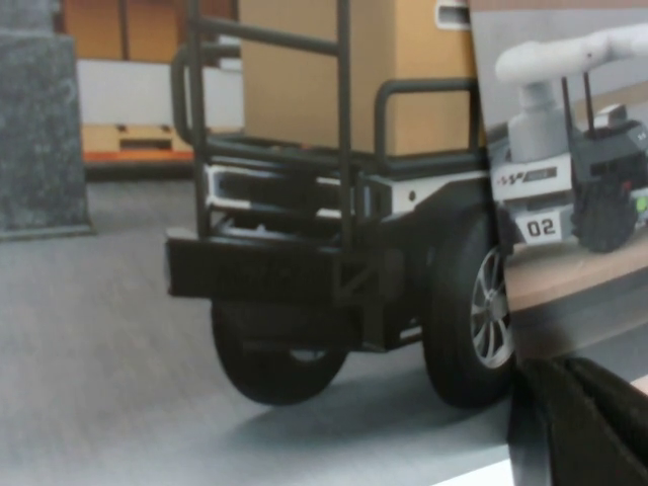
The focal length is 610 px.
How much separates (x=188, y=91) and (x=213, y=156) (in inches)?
0.41

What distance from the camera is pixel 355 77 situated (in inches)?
4.21

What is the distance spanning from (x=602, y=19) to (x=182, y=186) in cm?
9.2

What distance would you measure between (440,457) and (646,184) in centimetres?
7.4

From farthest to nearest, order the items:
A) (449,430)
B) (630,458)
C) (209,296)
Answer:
(449,430) → (209,296) → (630,458)

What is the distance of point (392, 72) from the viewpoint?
0.111 m

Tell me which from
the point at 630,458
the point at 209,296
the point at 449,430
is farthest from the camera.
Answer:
the point at 449,430

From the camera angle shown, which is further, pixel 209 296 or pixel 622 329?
pixel 622 329

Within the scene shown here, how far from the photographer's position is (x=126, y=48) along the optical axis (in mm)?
90

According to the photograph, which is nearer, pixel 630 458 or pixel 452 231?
pixel 630 458

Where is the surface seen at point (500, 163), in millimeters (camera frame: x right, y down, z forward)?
(36, -17, 123)

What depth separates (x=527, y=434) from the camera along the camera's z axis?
0.341 ft

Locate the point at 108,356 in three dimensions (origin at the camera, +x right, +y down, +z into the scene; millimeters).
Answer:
(-32, 16, 93)

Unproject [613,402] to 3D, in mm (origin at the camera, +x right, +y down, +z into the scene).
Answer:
(44, 23, 93)

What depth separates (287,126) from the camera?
0.335 feet

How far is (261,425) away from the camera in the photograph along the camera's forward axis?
10.5 centimetres

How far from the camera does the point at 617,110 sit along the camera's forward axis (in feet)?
0.423

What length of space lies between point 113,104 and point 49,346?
36 mm

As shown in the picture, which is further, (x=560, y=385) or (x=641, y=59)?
(x=641, y=59)

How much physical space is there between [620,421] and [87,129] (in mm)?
87

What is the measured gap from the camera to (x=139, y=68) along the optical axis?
91mm

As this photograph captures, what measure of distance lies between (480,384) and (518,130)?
5.2cm

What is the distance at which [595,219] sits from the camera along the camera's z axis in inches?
5.15
